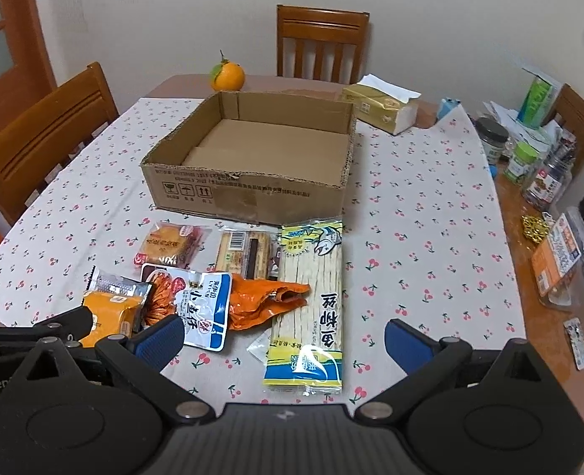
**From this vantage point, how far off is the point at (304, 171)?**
445 mm

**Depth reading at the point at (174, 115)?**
589 mm

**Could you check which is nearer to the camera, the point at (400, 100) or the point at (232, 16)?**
The point at (400, 100)

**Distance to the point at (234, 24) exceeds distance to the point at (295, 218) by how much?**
801 mm

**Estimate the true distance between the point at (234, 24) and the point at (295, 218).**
1276 mm

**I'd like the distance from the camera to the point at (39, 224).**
381 mm

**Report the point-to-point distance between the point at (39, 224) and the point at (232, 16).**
1251 mm

